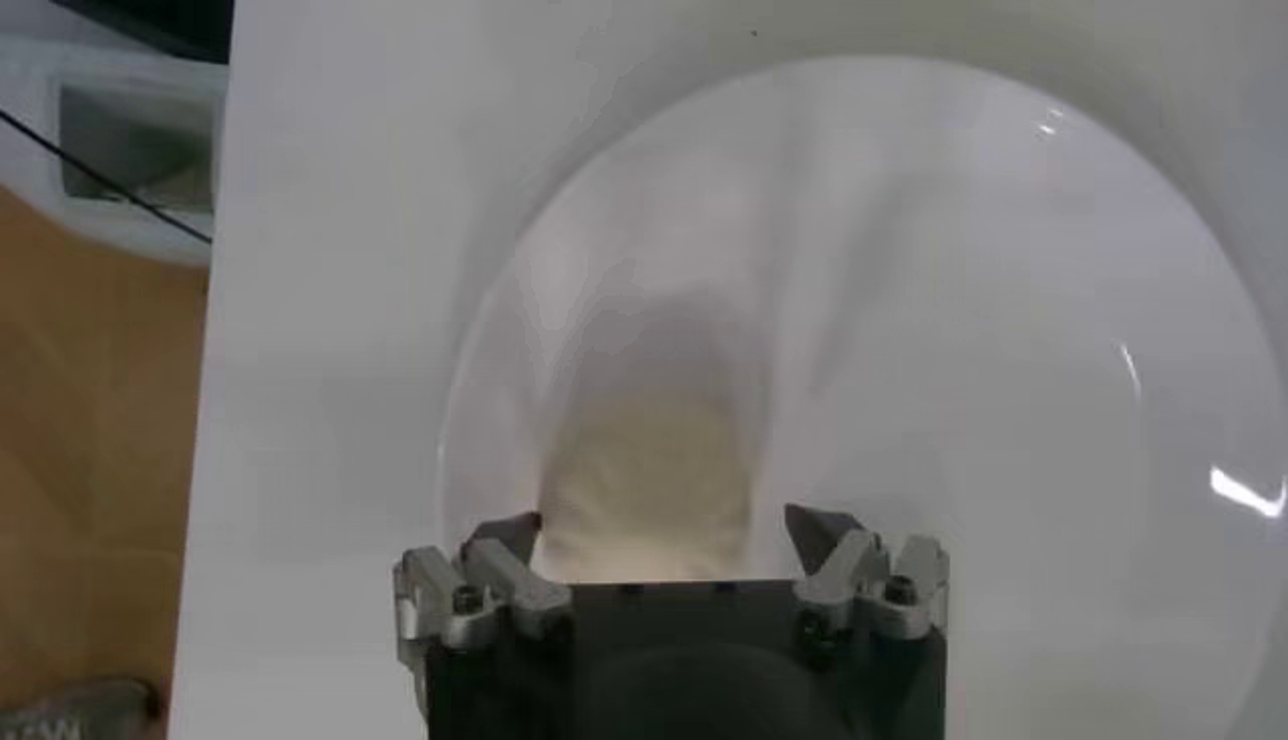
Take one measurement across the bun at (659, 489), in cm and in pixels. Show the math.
Physical size ≈ 8.2 cm
Edges: (544, 489), (751, 489)
Size in pixels = 751 − 544 = 207 px
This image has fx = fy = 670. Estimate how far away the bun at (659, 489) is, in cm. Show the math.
Distance = focal length × physical size / size in pixels = 670 × 8.2 / 207 = 26.5 cm
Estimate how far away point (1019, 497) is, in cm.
26.9
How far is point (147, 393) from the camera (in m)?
0.993
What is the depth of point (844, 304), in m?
0.262
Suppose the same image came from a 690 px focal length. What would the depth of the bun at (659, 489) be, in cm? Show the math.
Distance = focal length × physical size / size in pixels = 690 × 8.2 / 207 = 27.3 cm
